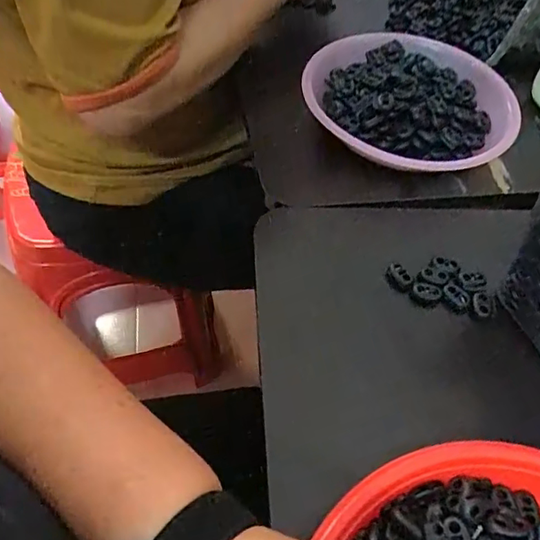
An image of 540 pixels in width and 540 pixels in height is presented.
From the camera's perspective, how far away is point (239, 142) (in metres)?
0.624

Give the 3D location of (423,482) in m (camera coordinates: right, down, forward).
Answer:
(0.085, 0.118, 0.293)

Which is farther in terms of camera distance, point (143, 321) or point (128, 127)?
point (143, 321)

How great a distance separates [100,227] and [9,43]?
0.858ft

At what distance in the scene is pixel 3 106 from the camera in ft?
4.252

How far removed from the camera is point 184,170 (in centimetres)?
61.0

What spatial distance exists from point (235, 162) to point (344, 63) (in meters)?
0.181

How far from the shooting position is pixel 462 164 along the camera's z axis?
42.4cm

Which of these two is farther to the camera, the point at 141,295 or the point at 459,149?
the point at 141,295

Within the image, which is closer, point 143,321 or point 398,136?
point 398,136

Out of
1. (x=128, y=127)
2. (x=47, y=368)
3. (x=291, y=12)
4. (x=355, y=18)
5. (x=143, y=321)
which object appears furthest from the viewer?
(x=143, y=321)

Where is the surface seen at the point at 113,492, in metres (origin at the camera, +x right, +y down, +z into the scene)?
(-0.063, 0.090, 0.213)

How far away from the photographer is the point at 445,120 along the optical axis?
18.80 inches

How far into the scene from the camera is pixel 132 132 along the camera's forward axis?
0.510 meters

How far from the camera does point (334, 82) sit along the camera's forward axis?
1.605 feet

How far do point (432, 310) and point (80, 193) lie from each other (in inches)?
16.04

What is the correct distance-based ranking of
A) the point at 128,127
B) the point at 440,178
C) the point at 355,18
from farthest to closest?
the point at 355,18 → the point at 128,127 → the point at 440,178

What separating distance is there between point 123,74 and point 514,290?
346mm

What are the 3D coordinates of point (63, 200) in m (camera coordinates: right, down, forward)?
(-0.242, -0.082, 0.621)

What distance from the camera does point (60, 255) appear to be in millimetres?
728

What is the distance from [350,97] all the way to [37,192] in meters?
0.394

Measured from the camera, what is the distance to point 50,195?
0.624 m

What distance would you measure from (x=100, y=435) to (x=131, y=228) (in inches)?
17.86
